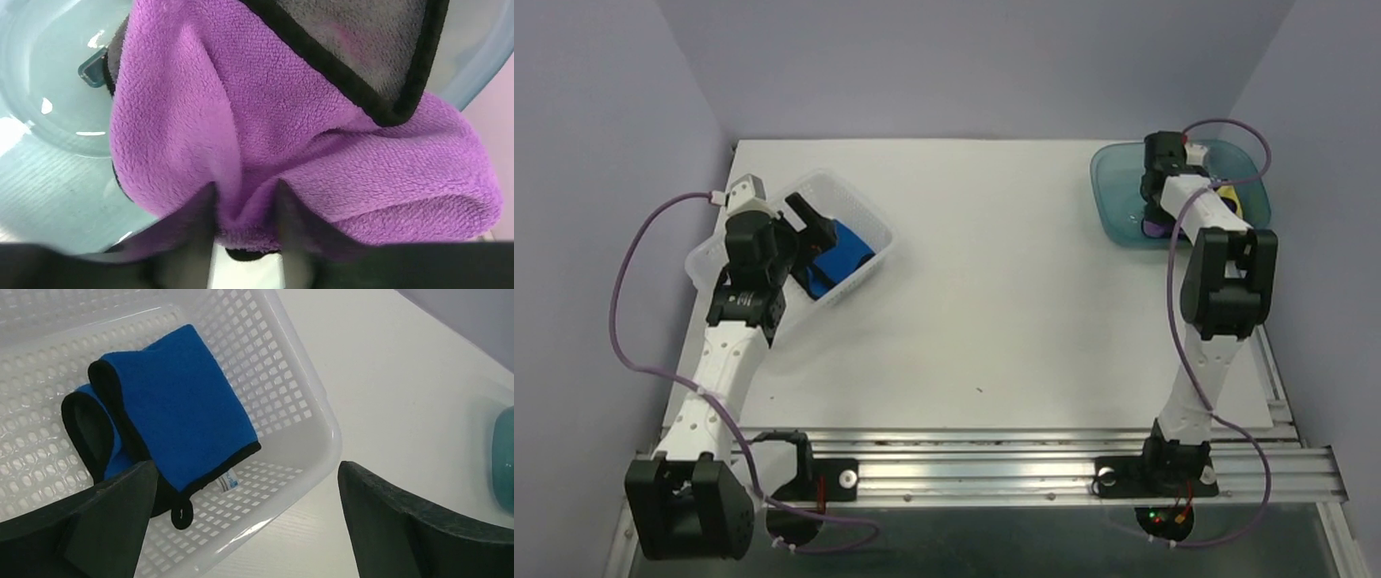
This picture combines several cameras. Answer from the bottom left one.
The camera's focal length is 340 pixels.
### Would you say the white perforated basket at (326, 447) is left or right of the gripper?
right

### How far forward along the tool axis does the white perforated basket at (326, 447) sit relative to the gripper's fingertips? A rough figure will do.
10 centimetres

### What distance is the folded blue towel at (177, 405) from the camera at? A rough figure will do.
31 centimetres

